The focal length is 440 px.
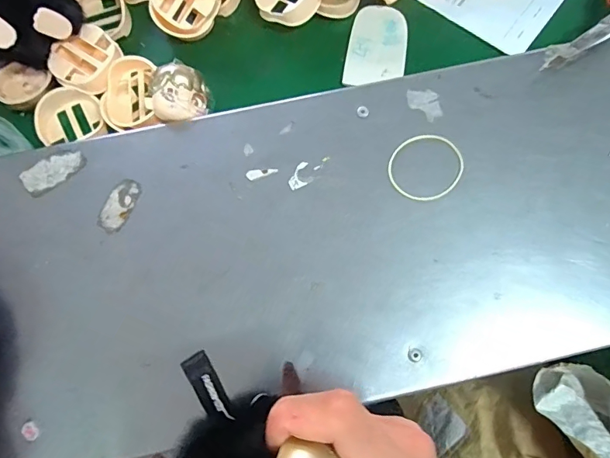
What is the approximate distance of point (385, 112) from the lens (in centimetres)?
35.4

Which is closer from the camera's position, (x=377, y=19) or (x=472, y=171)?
(x=472, y=171)

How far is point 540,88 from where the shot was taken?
0.348 metres

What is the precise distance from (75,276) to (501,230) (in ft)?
1.042

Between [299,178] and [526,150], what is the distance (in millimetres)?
178

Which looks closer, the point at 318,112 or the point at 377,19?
the point at 318,112

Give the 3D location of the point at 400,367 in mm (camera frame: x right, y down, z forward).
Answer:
(66, 96, 301)

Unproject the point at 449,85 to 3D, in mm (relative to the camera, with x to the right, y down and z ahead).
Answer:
(117, -117, 356)

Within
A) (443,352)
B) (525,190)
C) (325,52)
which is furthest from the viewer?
(325,52)

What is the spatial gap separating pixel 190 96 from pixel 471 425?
1.948 feet

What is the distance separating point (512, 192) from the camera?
33.2 cm

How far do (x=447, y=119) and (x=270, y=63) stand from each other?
0.164 meters

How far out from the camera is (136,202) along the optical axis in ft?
1.108

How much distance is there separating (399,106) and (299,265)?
151mm

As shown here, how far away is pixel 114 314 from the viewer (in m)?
0.315

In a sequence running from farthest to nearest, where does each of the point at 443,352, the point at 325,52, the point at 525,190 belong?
the point at 325,52 → the point at 525,190 → the point at 443,352

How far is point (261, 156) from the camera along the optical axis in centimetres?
34.6

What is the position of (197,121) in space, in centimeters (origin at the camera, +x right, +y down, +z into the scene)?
(-8.7, -8.7, 35.8)

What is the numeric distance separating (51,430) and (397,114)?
1.112 ft

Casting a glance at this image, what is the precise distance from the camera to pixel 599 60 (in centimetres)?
35.1

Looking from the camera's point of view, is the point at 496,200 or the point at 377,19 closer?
the point at 496,200

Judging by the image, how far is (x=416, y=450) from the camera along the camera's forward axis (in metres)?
0.193

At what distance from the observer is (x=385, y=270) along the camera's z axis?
0.322m
